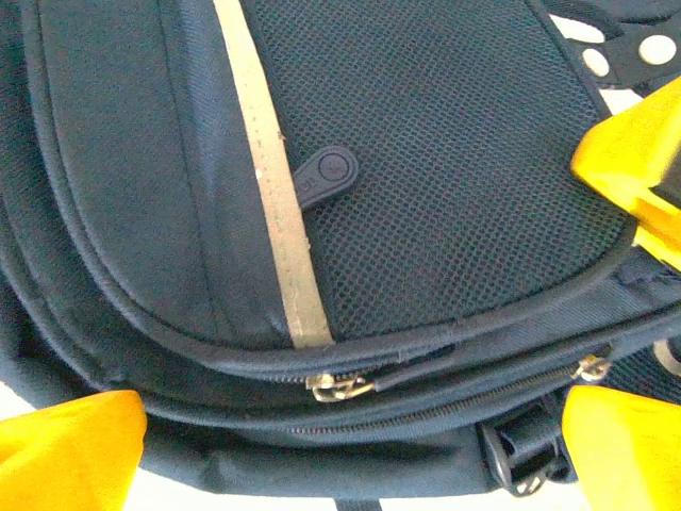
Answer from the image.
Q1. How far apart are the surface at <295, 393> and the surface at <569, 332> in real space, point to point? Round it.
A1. 9 cm.

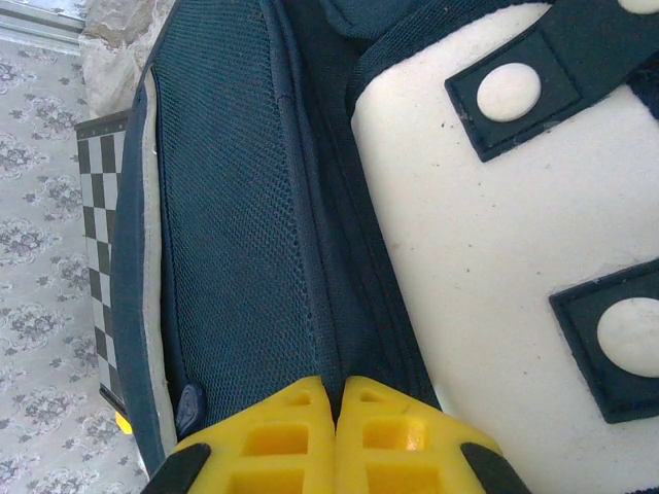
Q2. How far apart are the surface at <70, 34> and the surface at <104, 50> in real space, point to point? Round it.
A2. 13 cm.

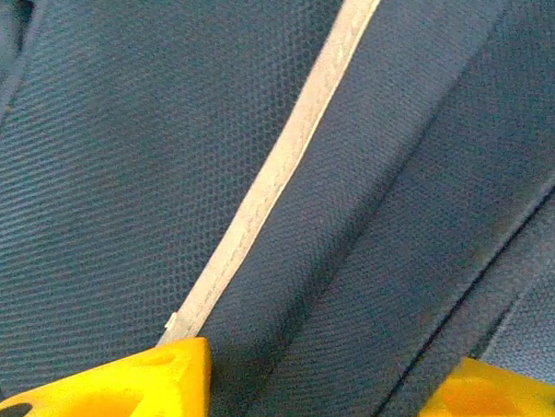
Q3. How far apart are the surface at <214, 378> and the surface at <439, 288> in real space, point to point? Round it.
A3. 5 cm.

